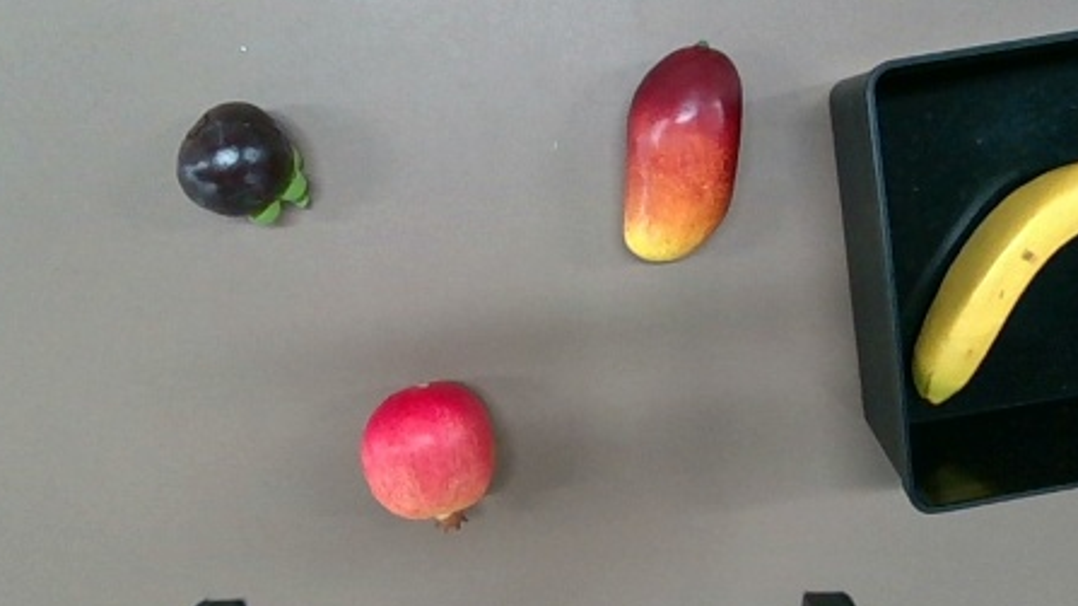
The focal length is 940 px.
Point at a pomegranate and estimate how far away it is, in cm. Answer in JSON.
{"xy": [428, 450], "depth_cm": 52.2}
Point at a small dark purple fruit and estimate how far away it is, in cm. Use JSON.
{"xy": [239, 160], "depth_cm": 49.8}
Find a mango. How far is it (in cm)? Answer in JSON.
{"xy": [683, 153], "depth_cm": 50.3}
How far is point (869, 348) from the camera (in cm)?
55.0
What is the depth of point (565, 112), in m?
0.55
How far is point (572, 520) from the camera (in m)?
0.60
